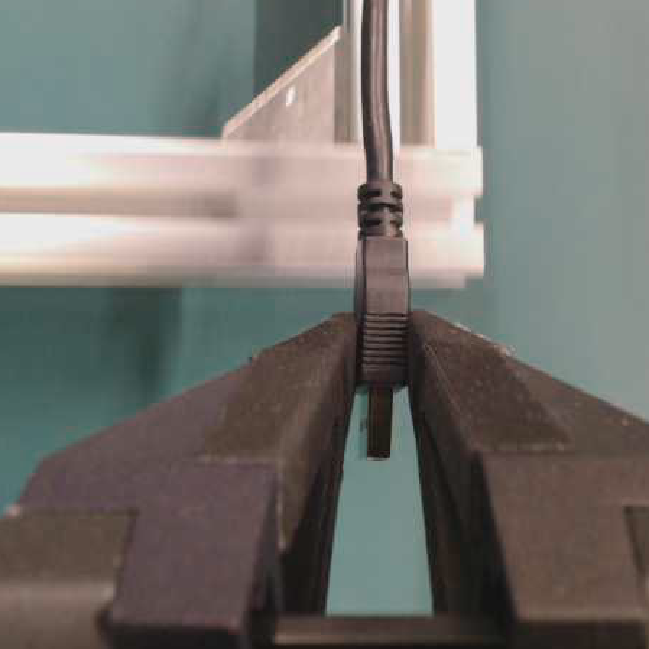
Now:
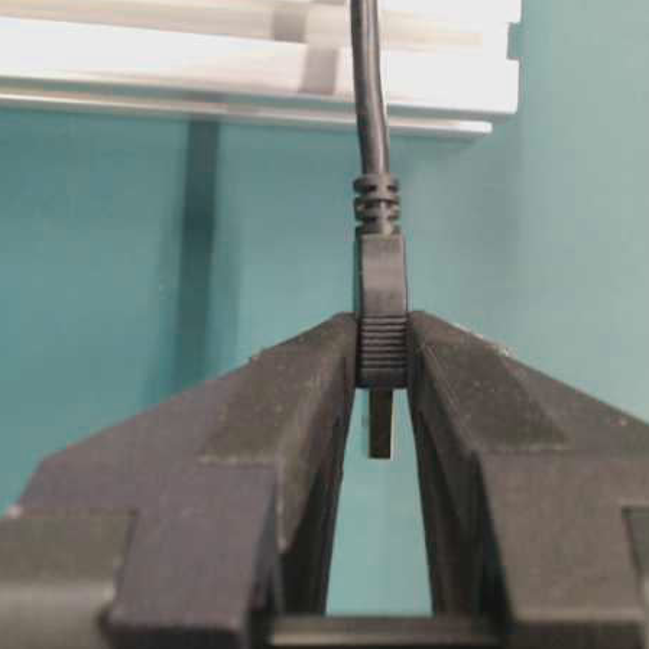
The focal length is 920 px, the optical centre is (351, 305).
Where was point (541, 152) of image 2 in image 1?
[513, 302]
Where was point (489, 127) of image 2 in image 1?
[462, 284]
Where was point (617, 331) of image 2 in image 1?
hidden
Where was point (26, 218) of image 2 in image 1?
[32, 388]
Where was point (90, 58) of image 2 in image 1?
[88, 250]
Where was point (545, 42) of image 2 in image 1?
[512, 199]
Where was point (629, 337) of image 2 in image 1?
hidden
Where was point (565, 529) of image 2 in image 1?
on the gripper
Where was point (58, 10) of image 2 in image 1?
[58, 206]
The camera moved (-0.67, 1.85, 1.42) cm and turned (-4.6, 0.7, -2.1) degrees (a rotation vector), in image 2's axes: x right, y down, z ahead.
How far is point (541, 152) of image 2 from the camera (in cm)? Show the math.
Match in image 1: (513, 302)
Lens distortion: small
Without the rotation = (513, 302) rotated by (4.6, -0.7, 2.1) degrees = (503, 234)
Disparity in y = 234 − 152 = 82 px
Pixels from centre = 234 − 305 = -71 px
Depth = (focal length × move down − pixels from centre × move ahead) ÷ disparity = (920 × 1.85 − (-71) × 1.42) ÷ 82 = (1702 − (-100.82)) ÷ 82 = 1802.82 ÷ 82 = 22.0 cm
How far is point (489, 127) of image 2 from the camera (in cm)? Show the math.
Match in image 1: (462, 284)
Lens distortion: small
Without the rotation = (462, 284) rotated by (4.6, -0.7, 2.1) degrees = (453, 214)
Disparity in y = 214 − 127 = 87 px
Pixels from centre = 214 − 305 = -91 px
Depth = (focal length × move down − pixels from centre × move ahead) ÷ disparity = (920 × 1.85 − (-91) × 1.42) ÷ 87 = (1702 − (-129.22)) ÷ 87 = 1831.22 ÷ 87 = 21.0 cm
